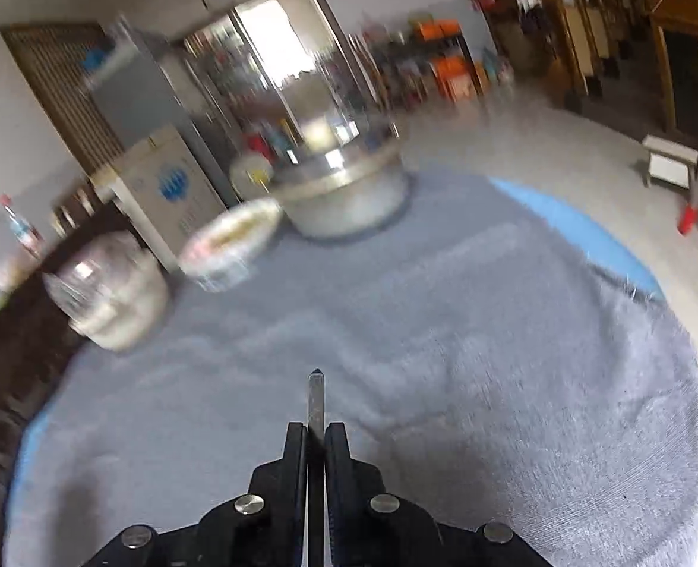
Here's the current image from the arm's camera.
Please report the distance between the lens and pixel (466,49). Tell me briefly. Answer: I'd estimate 316.3 cm.
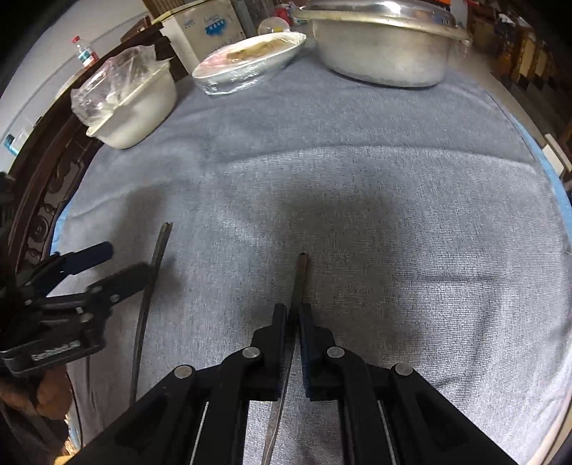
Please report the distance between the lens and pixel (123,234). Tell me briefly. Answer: I'd estimate 19.1 cm.
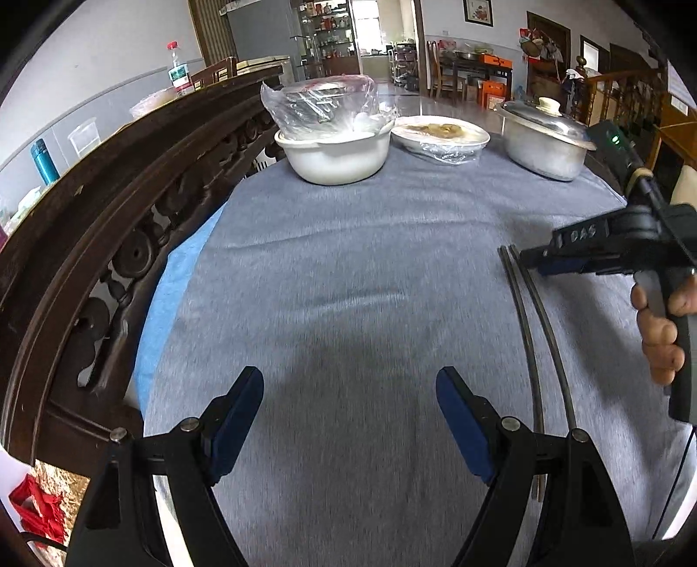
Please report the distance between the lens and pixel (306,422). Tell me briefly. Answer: I'd estimate 17.7 cm.
